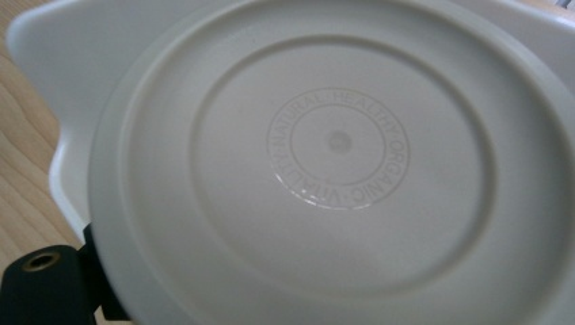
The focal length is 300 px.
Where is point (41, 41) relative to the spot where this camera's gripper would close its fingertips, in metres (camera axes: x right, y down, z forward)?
(-0.083, -0.043, -0.024)

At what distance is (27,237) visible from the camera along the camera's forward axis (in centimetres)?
14.1

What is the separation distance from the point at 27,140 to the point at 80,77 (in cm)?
10.6

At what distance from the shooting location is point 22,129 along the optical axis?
17.5cm

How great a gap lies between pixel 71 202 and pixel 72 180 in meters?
0.013

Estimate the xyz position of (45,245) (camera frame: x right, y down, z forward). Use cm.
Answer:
(-11.5, 4.0, 13.9)

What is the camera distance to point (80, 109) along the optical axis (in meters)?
0.107

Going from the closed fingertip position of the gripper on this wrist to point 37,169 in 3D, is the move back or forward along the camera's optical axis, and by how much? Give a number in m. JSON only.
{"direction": "forward", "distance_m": 0.048}

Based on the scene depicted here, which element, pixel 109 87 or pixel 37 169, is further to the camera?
pixel 37 169

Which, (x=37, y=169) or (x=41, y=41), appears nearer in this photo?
(x=41, y=41)

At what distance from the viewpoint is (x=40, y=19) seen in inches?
3.36

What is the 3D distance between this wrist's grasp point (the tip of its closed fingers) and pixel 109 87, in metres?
0.074

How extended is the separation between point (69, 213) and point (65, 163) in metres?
0.031

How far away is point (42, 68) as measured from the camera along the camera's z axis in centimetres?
9.2

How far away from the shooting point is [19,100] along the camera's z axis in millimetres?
186

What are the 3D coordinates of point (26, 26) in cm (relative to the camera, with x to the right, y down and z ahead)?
(-7.4, -3.9, 8.4)

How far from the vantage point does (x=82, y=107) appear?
107 mm

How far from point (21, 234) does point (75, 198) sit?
71 mm

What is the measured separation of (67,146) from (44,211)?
0.066 meters

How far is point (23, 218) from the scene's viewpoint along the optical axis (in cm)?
14.6

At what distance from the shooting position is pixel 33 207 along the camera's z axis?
149 millimetres

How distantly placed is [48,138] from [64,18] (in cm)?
11.3

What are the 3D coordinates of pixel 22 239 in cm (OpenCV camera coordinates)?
(-12.7, 3.7, 14.0)
